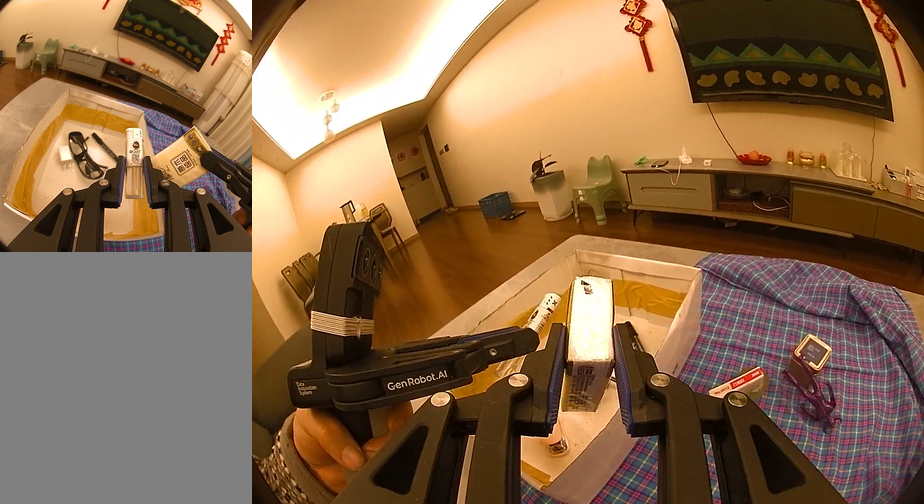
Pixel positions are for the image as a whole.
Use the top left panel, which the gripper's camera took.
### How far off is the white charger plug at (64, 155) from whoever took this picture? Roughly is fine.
roughly 0.25 m

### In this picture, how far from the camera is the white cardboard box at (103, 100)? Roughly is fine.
roughly 0.31 m

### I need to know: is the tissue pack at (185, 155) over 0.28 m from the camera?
nope

